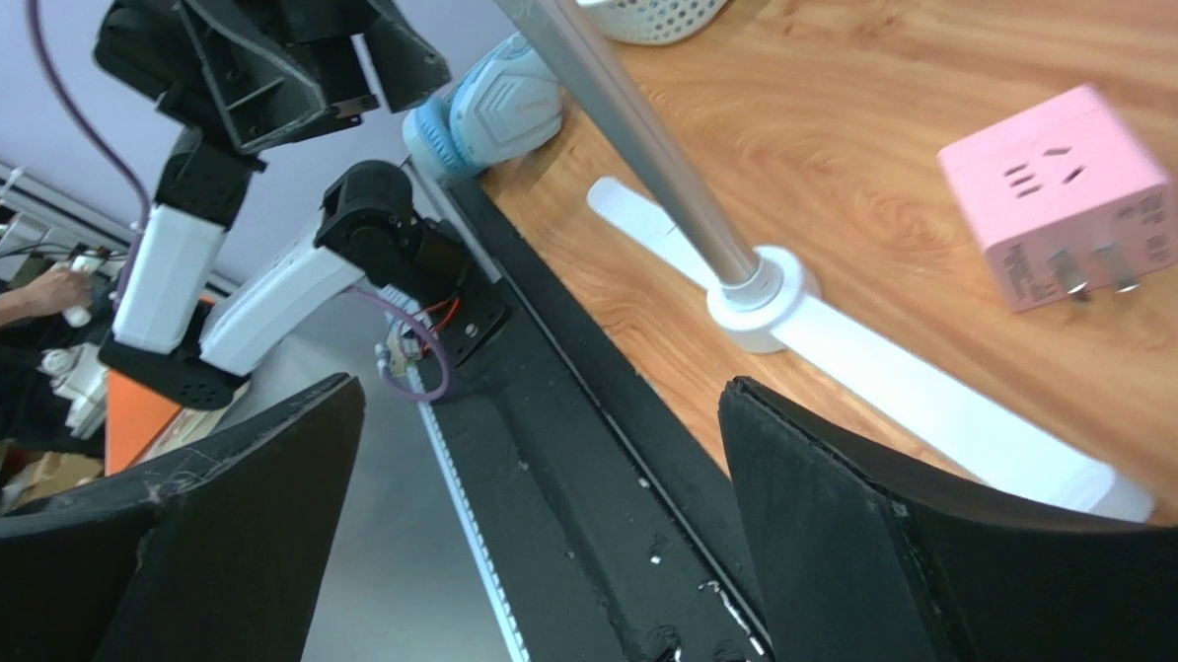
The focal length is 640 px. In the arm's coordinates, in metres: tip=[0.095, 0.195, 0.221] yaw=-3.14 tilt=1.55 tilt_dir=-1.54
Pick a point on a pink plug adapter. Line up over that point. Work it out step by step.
Pink plug adapter: at (1062, 187)
Spot straight below the gripper: (850, 573)
Error right in the image ≈ 0.132 m
Error up in the image ≈ 0.107 m
Image right, in the arm's axes = (cos(yaw), sin(yaw)) = (cos(-3.14), sin(-3.14)) = (-1.000, -0.002)
Image up, in the arm's axes = (-sin(yaw), cos(yaw)) = (0.002, -1.000)
Move = error right × image right + error up × image up = 0.132 × (-1.000, -0.002) + 0.107 × (0.002, -1.000) = (-0.132, -0.107) m
Target = tip + move = (0.095, 0.195) + (-0.132, -0.107) = (-0.037, 0.088) m
Length of the move = √((-0.132)² + (-0.107)²) = 0.170 m
Lined up before the move (within 0.02 m)? 0.170 ≥ 0.02, so no
